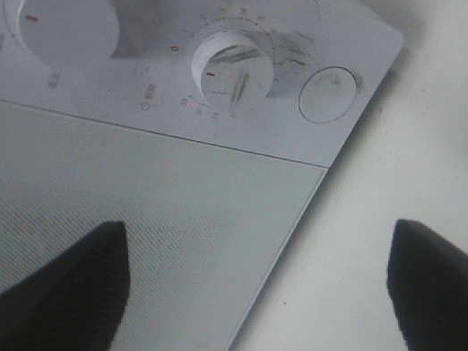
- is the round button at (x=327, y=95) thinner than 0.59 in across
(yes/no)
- No.
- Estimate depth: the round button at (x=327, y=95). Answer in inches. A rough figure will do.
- 10 in.
